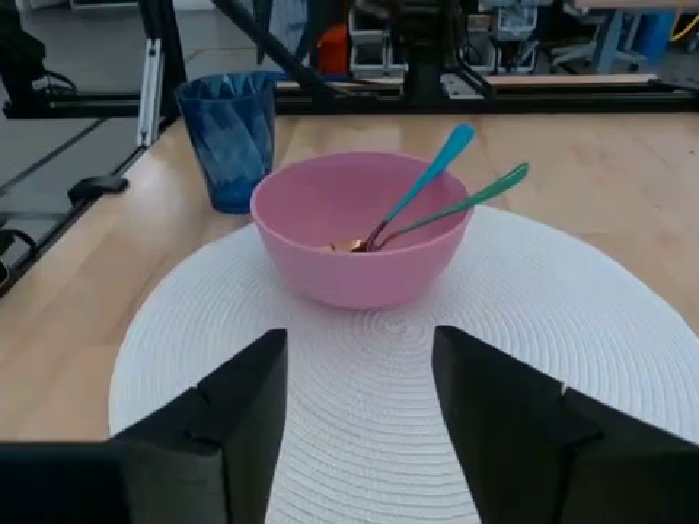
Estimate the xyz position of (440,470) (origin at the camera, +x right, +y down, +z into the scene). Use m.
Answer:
(0.045, 0.104, 0.237)

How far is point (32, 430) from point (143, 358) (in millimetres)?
71

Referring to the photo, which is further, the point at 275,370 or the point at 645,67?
the point at 645,67

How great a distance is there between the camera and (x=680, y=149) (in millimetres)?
560

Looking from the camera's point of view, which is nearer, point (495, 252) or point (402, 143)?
point (495, 252)

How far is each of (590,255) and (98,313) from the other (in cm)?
38.2

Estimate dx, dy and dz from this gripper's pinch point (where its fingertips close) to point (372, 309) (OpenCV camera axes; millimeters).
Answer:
(13, 14, 226)

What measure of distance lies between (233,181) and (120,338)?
0.591ft

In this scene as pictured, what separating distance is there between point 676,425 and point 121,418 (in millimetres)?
301

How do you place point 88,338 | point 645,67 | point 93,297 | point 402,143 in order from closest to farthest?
point 88,338 < point 93,297 < point 402,143 < point 645,67

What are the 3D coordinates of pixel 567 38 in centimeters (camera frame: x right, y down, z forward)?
(155.2, -160.1, 349.6)

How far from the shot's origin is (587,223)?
43.4cm

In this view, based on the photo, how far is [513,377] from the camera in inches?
3.11

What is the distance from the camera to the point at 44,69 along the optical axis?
691 mm

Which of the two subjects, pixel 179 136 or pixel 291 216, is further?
pixel 179 136

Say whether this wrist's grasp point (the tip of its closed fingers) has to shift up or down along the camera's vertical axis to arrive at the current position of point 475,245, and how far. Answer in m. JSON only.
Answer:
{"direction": "up", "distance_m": 0.033}

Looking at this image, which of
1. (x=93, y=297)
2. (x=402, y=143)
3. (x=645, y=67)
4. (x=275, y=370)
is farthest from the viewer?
(x=645, y=67)

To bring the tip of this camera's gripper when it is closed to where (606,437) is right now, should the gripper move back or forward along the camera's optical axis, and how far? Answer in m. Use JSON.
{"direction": "back", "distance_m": 0.049}

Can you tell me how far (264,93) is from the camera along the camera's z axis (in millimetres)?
405

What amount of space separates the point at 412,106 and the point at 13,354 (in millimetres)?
558

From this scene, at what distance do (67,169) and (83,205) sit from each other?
2.509 m

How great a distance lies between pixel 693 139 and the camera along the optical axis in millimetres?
582

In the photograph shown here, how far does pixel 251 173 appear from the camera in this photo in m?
0.433

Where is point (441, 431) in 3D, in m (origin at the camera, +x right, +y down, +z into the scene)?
(0.049, 0.091, 0.256)

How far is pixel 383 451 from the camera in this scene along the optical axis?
246 mm

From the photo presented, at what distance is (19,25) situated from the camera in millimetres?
639

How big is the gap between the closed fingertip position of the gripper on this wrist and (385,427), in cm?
16.5
